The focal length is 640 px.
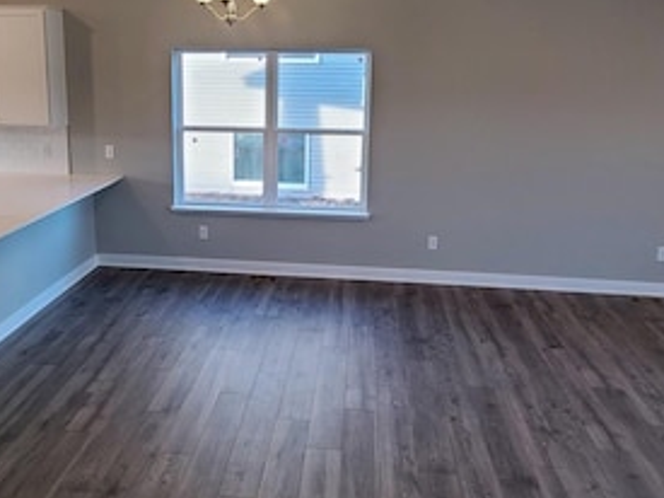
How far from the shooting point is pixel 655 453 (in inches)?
139

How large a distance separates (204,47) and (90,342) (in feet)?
8.36

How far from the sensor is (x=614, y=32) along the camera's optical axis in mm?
5020

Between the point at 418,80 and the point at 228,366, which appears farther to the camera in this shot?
the point at 418,80

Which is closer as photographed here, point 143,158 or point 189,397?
point 189,397

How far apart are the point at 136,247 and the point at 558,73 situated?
12.8 feet

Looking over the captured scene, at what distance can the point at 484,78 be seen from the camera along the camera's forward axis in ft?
17.0

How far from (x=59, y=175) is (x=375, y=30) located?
3.00m

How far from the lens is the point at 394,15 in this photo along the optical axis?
200 inches

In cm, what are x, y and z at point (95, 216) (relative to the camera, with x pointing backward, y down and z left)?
(-564, -32, 218)

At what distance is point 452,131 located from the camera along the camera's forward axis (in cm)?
531

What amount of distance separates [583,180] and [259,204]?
271cm

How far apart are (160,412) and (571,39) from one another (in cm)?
409

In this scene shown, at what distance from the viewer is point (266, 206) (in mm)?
5630

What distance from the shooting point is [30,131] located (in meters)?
5.29

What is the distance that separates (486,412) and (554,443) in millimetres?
390

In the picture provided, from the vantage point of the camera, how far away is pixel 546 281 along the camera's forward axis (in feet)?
18.5

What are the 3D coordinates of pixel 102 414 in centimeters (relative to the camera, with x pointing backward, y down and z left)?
(-355, 88, 128)

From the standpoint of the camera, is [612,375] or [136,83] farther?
[136,83]

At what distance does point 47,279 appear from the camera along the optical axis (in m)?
4.88

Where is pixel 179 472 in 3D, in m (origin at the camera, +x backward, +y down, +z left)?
(-3.13, 1.03, 0.74)
